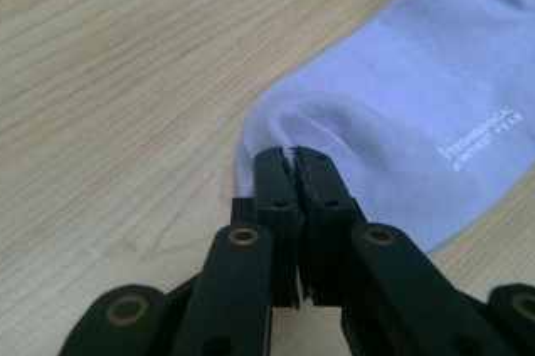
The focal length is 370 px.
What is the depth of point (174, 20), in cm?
15.1
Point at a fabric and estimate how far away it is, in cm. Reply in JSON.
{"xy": [438, 101], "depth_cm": 13.8}
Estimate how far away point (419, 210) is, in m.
0.112
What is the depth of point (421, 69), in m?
0.146
